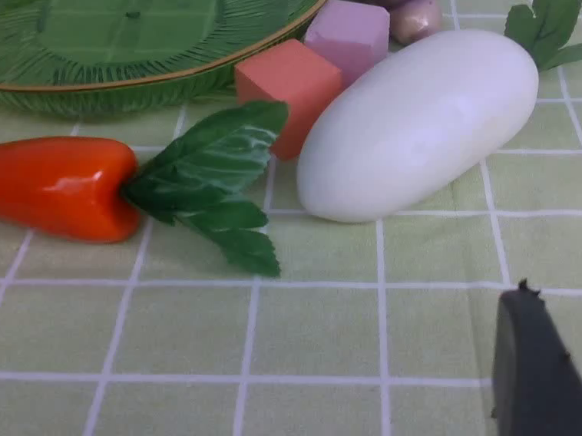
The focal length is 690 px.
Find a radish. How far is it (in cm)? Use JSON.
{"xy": [437, 107], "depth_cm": 27.4}
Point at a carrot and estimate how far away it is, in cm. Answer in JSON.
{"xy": [68, 187], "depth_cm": 26.2}
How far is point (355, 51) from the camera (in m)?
0.33
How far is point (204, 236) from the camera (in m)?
0.27
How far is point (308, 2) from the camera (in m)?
0.40
